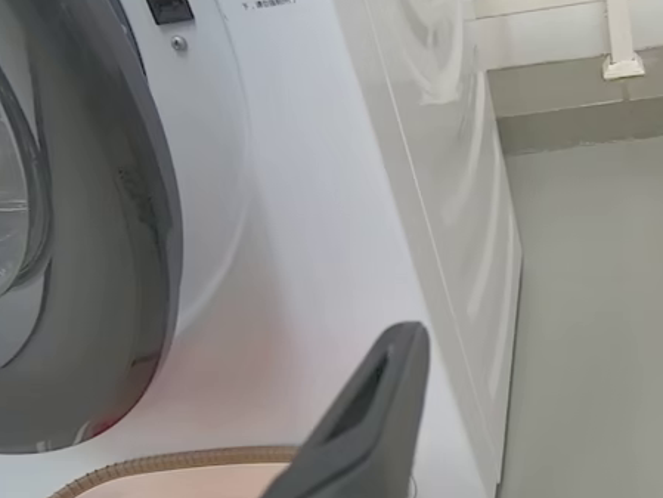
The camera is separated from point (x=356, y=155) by 42.2cm.
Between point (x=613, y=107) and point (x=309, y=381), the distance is 73.1cm.
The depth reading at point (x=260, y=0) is 38.7cm.
